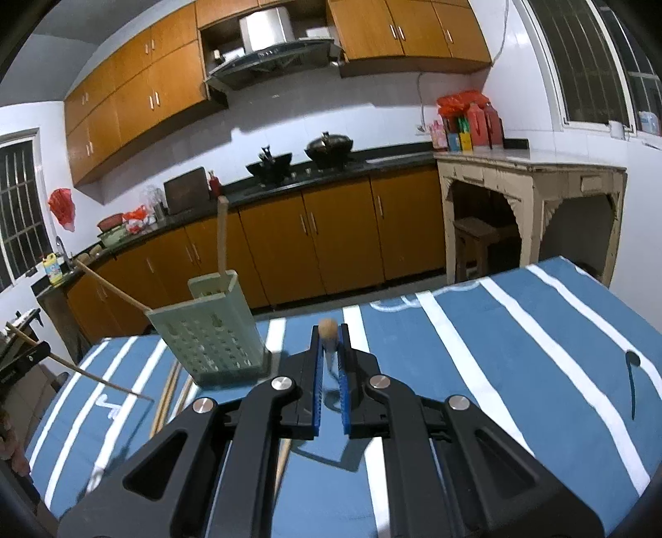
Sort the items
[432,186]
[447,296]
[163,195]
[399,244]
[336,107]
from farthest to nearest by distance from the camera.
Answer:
[163,195], [336,107], [399,244], [432,186], [447,296]

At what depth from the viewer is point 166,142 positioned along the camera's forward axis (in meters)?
1.653

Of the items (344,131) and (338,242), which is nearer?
(338,242)

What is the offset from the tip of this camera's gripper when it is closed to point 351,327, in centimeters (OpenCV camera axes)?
(3.1, 5.8, 27.0)

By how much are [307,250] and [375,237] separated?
40.6 cm

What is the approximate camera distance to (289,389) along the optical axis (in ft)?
0.241

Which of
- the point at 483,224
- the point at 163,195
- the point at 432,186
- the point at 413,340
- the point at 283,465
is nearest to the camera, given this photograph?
the point at 283,465

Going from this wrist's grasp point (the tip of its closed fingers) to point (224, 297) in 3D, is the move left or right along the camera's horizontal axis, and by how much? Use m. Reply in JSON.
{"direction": "left", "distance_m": 0.120}

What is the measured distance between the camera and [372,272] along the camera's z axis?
5.188ft

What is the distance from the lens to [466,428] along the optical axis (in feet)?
0.171

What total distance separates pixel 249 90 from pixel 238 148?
0.492 meters

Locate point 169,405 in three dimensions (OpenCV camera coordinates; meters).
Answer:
(-0.244, 0.208, 0.289)

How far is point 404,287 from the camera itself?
160.8cm

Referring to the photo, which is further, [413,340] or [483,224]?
[483,224]

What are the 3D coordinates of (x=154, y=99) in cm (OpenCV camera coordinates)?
(-125.1, -119.7, 118.1)

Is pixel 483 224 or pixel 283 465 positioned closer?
pixel 283 465

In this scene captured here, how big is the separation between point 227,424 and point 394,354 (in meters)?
0.296

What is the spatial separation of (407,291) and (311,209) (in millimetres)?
772

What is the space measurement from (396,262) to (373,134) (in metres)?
0.996

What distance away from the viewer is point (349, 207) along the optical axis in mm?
1396

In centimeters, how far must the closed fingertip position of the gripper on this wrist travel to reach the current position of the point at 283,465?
18.9

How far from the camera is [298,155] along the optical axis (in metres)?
1.783

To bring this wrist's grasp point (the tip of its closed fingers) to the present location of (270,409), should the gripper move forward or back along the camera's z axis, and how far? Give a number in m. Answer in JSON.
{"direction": "back", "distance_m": 0.065}

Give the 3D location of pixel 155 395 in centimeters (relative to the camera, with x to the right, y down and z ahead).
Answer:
(-28.9, 20.9, 30.9)

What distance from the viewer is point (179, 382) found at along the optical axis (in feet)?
1.107

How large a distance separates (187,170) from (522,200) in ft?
7.269

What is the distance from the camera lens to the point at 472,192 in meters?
1.308
